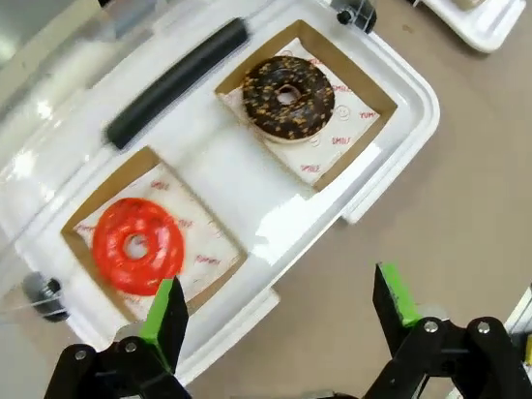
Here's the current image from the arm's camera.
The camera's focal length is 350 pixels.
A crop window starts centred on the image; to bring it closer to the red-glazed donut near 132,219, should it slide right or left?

Left.

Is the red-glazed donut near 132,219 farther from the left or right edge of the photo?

Right.

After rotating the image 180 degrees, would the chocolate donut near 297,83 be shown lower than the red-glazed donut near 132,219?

Yes.

